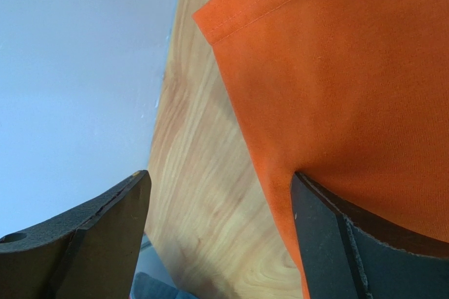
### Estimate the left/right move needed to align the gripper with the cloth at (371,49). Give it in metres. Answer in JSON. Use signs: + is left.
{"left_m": -0.049}

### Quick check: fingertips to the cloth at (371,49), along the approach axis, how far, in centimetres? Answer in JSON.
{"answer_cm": 0.8}

